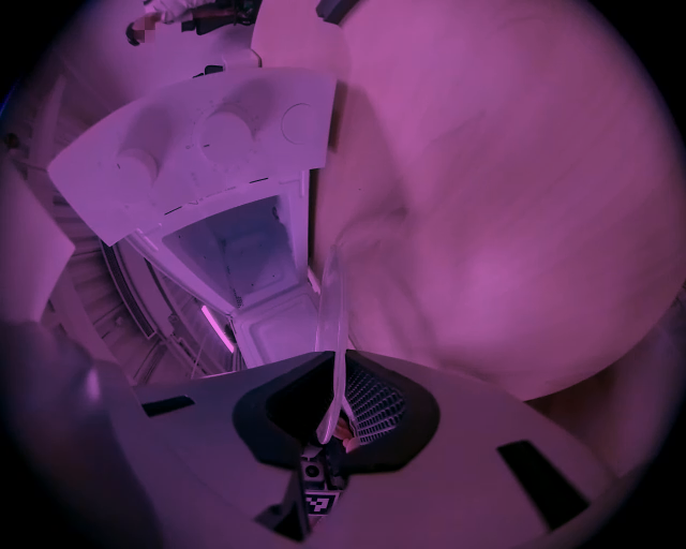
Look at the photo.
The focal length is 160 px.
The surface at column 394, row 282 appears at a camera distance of 16.9 cm.
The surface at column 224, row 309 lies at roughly 32.9 cm from the camera.
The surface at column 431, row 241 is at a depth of 11.4 cm.
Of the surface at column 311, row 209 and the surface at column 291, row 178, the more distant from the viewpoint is the surface at column 311, row 209.
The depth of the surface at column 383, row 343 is 24.6 cm.
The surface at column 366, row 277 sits 21.5 cm from the camera.
